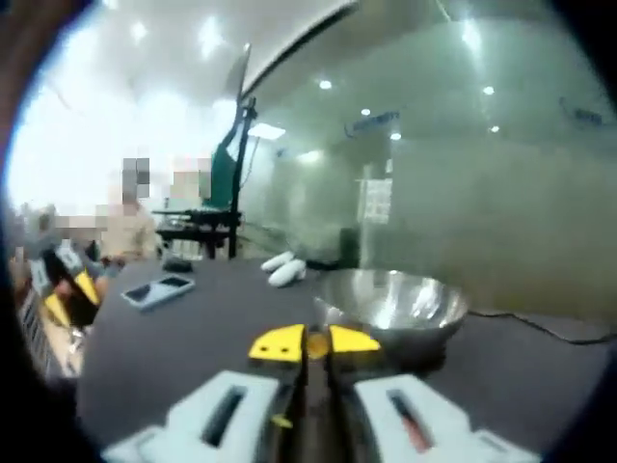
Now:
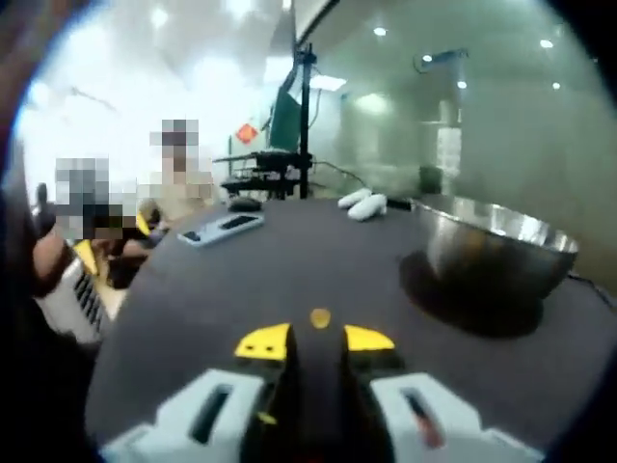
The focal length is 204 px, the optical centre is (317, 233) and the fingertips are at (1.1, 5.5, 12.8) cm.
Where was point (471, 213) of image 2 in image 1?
[370, 284]
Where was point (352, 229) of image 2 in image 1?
[273, 294]
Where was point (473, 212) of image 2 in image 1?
[372, 283]
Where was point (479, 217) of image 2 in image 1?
[377, 288]
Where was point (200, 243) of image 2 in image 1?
[140, 305]
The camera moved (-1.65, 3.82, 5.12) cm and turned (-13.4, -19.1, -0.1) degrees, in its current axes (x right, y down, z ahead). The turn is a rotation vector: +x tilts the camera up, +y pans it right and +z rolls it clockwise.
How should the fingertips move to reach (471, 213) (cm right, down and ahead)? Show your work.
In image 1: (370, 284)
Lens distortion: too large to triangulate
Estimated depth: about 21.7 cm
Right of the camera: about 21.0 cm
Down from the camera: about -2.7 cm
Offset = (right, down, depth) - fingertips = (21.0, -2.7, 21.7) - (1.1, 5.5, 12.8) = (19.9, -8.2, 8.9) cm
Between the fingers? no
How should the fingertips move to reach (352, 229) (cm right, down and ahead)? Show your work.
In image 1: (273, 294)
Lens distortion: too large to triangulate
Estimated depth: about 38.1 cm
Right of the camera: about 6.6 cm
Down from the camera: about -0.9 cm
Offset = (right, down, depth) - fingertips = (6.6, -0.9, 38.1) - (1.1, 5.5, 12.8) = (5.5, -6.4, 25.3) cm
Between the fingers? no
